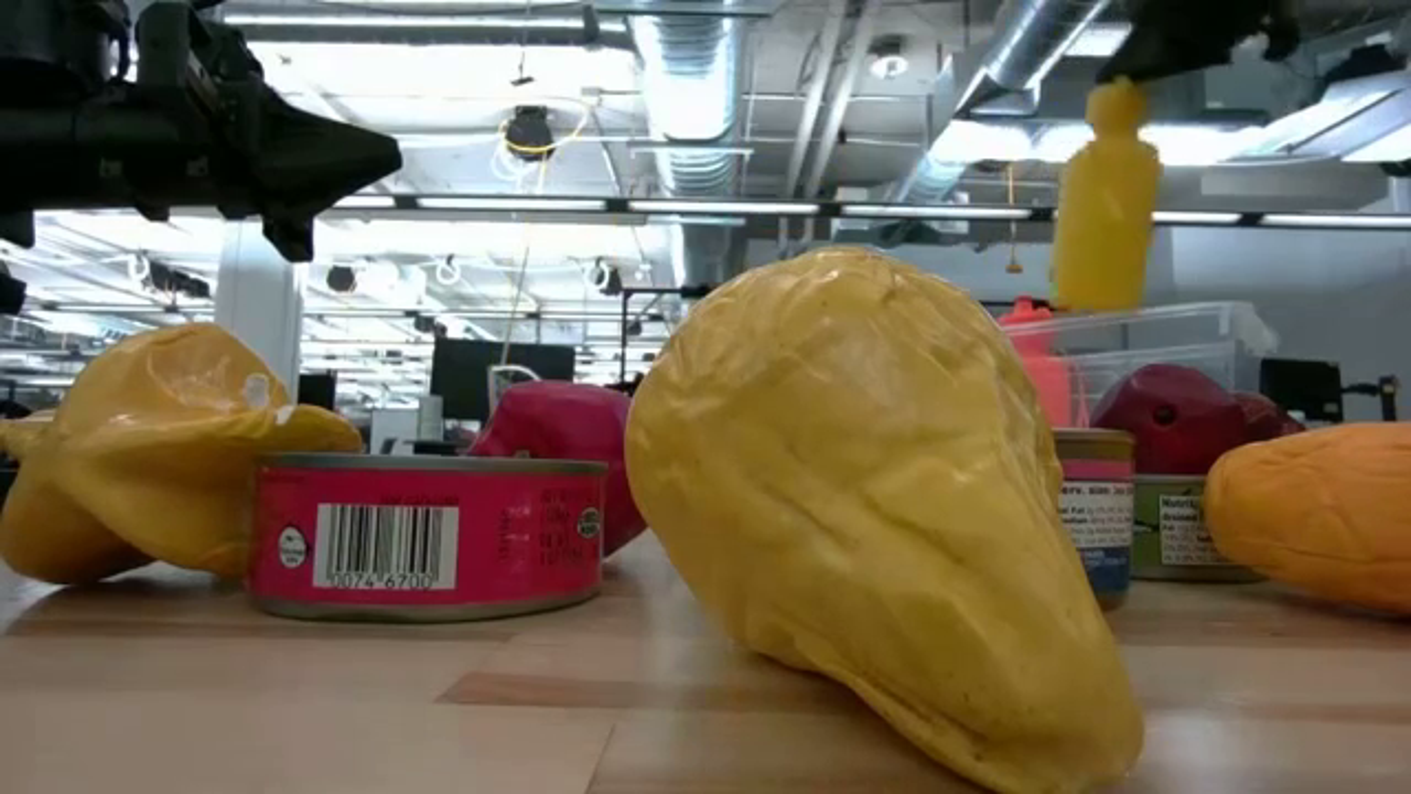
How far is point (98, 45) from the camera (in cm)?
40.8
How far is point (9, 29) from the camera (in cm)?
37.7
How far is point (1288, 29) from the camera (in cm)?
52.1
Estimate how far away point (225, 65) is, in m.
0.425
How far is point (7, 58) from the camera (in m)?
0.378
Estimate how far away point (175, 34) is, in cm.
33.7
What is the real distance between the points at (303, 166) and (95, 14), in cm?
14.8
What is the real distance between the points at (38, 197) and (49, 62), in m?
0.072
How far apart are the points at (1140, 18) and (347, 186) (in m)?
0.518
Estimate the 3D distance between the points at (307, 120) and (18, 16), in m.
0.144
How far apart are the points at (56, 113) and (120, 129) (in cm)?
3.2
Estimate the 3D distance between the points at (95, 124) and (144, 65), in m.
0.085
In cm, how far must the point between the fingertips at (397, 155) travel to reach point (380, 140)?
1.4
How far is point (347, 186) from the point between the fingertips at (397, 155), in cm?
3.6
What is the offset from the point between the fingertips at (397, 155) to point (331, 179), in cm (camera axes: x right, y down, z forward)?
-3.9, 1.6, -0.3
